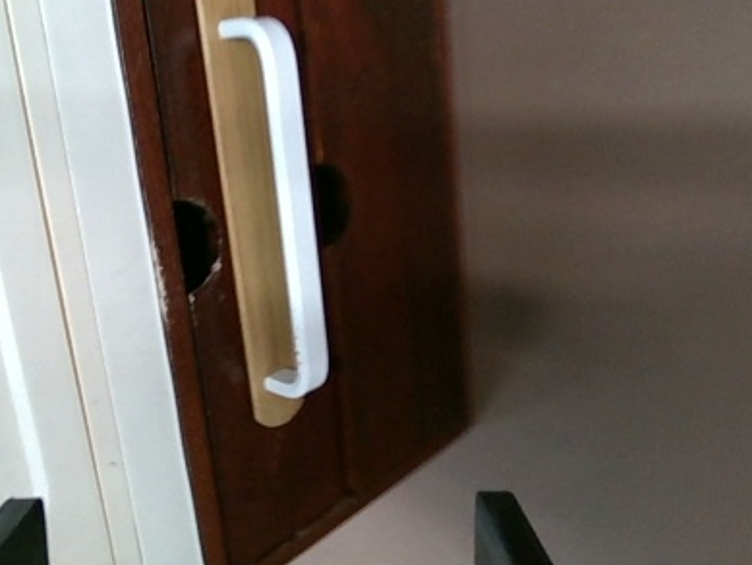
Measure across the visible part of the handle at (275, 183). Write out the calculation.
Physical span ≈ 16.3 cm
Edges: (254, 18), (303, 393)
Span in pixels = √((303 - 254)² + (393 - 18)²) = 378 px
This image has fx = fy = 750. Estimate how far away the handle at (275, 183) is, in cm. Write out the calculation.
Distance from the camera = focal length × physical span / span in pixels = 750 × 16.3 / 378 = 32.3 cm
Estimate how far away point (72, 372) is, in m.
0.290
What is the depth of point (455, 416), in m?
0.475
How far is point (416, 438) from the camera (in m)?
0.451
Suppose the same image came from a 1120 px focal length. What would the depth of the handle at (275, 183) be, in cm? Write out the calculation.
Distance from the camera = focal length × physical span / span in pixels = 1120 × 16.3 / 378 = 48.3 cm
